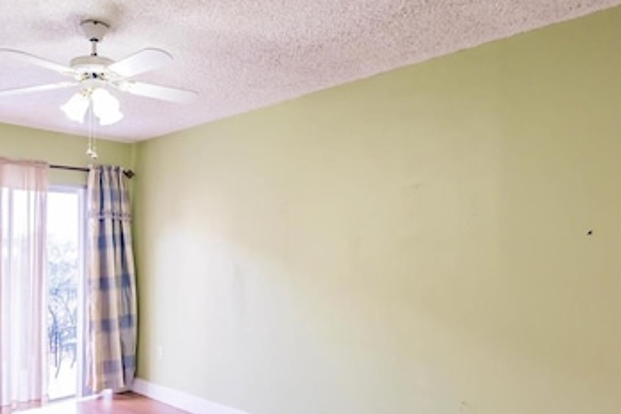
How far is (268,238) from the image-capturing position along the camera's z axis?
3957 mm

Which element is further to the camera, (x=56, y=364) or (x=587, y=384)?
(x=56, y=364)

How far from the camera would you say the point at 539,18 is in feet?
9.16

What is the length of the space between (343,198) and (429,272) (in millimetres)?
756

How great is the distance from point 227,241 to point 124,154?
5.34 feet

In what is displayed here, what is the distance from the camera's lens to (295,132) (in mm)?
3843

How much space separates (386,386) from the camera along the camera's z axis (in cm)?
323

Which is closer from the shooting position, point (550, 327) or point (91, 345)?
point (550, 327)

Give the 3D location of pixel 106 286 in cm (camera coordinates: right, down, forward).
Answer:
(-193, 75, 462)

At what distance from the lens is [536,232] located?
2815 mm

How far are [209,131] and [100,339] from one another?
7.09ft

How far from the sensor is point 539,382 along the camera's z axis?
273 cm

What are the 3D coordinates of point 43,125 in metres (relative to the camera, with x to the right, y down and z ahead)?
(-2.32, -0.71, 4.27)

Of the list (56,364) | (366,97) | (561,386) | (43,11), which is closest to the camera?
(43,11)

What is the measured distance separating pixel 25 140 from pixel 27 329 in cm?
163

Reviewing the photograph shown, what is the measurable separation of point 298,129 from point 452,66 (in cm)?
111

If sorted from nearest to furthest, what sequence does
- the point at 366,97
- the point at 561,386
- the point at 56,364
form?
1. the point at 561,386
2. the point at 366,97
3. the point at 56,364

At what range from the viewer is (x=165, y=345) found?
464 cm

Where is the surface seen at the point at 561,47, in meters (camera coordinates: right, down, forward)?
(1.17, -0.75, 2.83)

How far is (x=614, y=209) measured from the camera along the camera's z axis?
8.62 feet

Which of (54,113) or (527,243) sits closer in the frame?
(527,243)

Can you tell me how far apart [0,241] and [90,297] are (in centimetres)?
95

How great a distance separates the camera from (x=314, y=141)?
12.2ft
